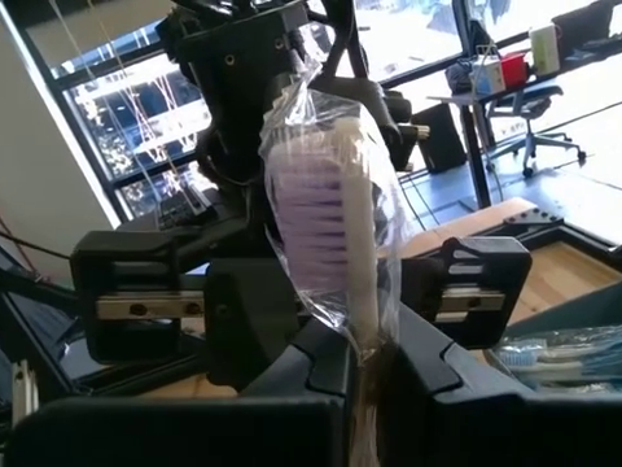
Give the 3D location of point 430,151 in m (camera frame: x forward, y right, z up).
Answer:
(3.547, 1.025, 0.702)

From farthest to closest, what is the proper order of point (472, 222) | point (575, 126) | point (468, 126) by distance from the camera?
1. point (575, 126)
2. point (468, 126)
3. point (472, 222)

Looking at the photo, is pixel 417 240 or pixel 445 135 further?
pixel 445 135

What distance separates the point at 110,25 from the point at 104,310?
348.2cm

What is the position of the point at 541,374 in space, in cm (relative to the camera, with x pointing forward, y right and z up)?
(34.5, 19.4, -11.8)

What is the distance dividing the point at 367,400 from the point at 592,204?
108.44 inches

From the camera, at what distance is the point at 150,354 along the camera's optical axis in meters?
0.176

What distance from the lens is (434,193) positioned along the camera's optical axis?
3280 mm

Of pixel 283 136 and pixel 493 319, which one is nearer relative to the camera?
pixel 283 136

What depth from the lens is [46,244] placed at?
328.8 cm

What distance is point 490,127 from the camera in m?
3.390

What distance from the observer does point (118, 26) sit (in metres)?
3.007

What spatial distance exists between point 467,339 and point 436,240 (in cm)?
52.6

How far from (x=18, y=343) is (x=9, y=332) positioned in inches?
0.69

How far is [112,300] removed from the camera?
0.160 meters

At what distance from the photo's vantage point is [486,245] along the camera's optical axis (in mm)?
174

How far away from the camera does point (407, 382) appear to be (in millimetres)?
68

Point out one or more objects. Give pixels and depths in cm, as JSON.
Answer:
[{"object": "toothbrush", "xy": [334, 195], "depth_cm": 7.3}]
